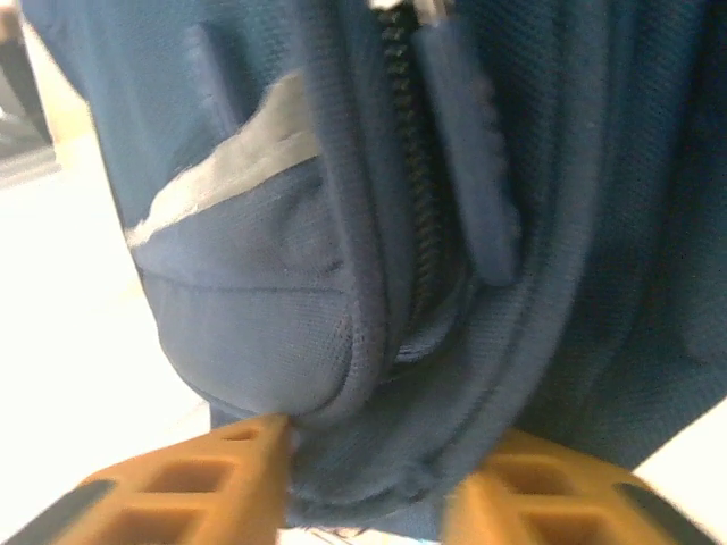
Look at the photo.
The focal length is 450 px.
closer to camera (pixel column 2, row 273 vs pixel column 562, row 190) - Pixel column 562, row 190
depth reading for pixel column 624, row 117 - 0.06 meters
measured depth of pixel column 621, row 169 - 0.07 meters
estimated depth of pixel column 556, row 303 - 0.07 meters
distance from camera to pixel column 674, row 177 - 0.07 meters
